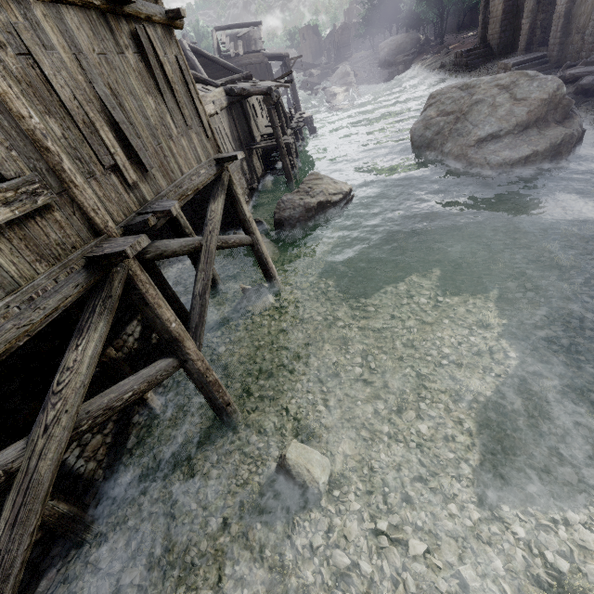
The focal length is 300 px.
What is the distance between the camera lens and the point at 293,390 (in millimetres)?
7113

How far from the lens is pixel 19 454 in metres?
3.00

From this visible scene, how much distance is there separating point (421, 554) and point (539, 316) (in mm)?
5797

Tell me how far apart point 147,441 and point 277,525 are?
3.57m

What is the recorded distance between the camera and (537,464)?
16.1 feet

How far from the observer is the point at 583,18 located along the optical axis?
1750 centimetres

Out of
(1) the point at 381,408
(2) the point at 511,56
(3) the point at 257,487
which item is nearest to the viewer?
(3) the point at 257,487

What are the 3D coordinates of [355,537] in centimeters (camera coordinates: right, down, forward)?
(92, 382, 471)

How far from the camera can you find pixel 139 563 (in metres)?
5.01

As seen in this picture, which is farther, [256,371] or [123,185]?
[256,371]

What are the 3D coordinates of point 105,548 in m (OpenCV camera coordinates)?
(-3.39, 4.46, 5.26)

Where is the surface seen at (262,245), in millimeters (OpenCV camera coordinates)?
(-1083, -1603, 9242)

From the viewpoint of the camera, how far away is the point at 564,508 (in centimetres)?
441

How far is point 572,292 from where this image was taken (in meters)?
7.41

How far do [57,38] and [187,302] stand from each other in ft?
25.5

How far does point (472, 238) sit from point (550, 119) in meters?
6.59

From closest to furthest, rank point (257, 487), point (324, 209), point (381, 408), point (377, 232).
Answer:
point (257, 487), point (381, 408), point (377, 232), point (324, 209)

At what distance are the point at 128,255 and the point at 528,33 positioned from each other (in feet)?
111

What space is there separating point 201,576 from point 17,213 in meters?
5.73

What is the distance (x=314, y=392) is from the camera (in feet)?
22.9

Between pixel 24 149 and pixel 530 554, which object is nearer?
pixel 24 149

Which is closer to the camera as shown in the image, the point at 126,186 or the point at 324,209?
the point at 126,186

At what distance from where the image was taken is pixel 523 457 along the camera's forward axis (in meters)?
5.04
